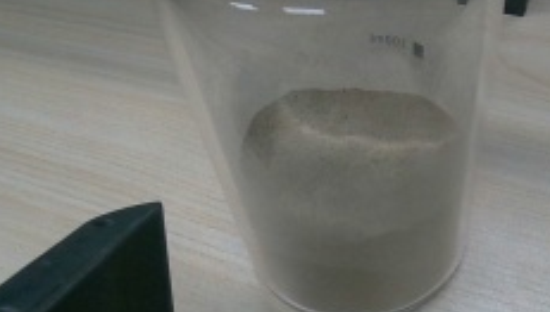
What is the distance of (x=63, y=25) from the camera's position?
0.270 metres

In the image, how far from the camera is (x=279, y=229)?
0.365 ft

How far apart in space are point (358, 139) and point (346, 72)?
1.3 centimetres

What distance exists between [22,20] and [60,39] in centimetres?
3.3

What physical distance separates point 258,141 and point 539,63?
0.498 feet

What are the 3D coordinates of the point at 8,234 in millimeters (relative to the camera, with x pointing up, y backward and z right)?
(-25, -175, -81)

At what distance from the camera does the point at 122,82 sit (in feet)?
0.747

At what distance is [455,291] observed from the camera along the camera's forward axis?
131mm

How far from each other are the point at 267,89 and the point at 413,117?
0.079ft

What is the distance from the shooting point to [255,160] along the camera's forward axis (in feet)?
0.317

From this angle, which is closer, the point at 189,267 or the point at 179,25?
the point at 179,25

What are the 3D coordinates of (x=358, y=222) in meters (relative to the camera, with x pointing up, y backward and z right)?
(-0.013, -0.101, 0.017)

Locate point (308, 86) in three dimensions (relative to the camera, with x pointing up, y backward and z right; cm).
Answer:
(1.0, -7.9, 0.5)

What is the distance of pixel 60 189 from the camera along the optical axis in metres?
0.187

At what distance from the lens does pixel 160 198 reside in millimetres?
176

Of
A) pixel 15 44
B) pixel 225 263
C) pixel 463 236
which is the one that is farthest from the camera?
pixel 15 44

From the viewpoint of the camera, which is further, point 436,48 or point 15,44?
point 15,44

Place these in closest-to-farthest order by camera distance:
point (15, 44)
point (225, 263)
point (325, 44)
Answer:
point (325, 44) < point (225, 263) < point (15, 44)

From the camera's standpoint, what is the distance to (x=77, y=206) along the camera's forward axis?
17.9 cm

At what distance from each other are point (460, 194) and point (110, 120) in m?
0.144

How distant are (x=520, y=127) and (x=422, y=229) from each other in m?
0.087

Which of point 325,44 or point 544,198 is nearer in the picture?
point 325,44

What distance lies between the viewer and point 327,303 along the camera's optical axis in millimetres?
126
